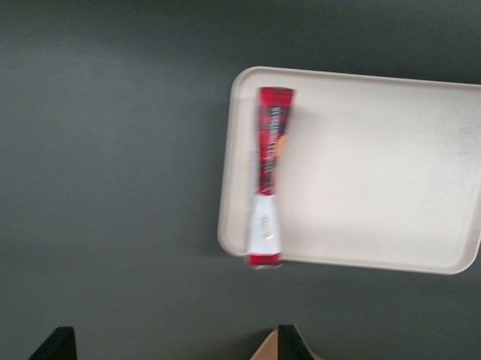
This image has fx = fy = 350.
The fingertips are 0.352 metres off the table.
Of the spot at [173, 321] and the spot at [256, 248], the spot at [173, 321] is lower.
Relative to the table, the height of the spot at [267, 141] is 0.096 metres.
